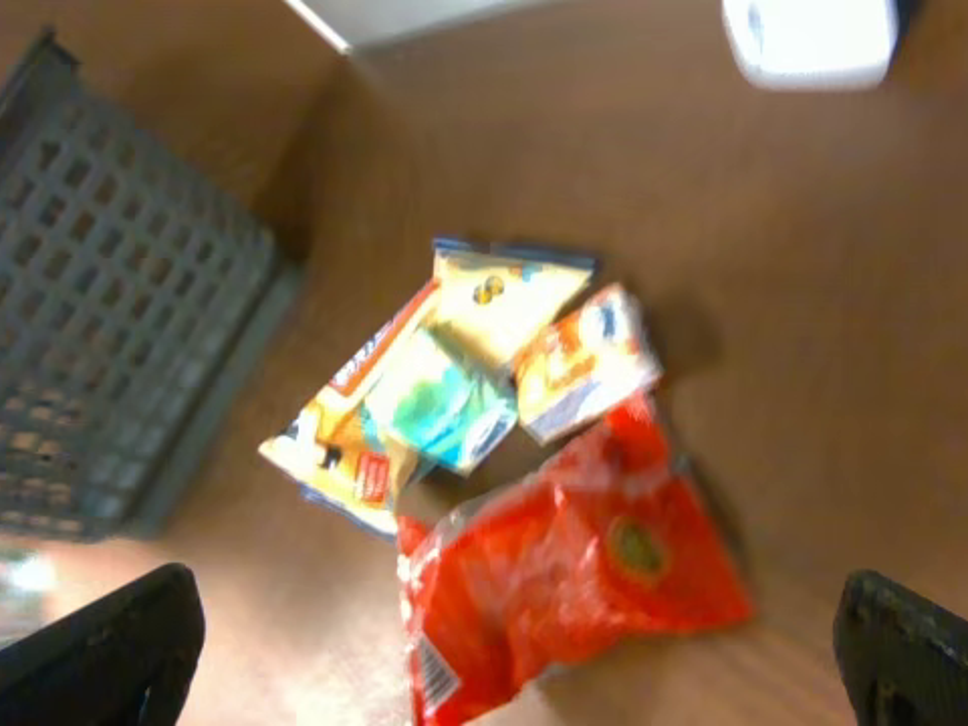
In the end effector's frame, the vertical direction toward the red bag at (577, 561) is down.
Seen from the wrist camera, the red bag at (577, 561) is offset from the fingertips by 24mm right.
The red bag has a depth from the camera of 264mm.
